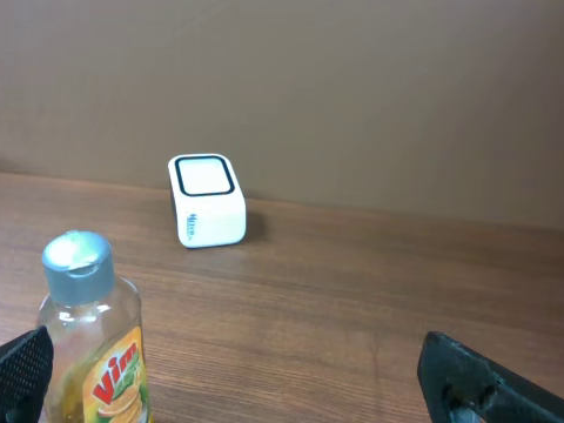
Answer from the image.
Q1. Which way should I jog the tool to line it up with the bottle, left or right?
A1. Left.

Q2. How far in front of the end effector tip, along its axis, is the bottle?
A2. Approximately 7.6 centimeters.

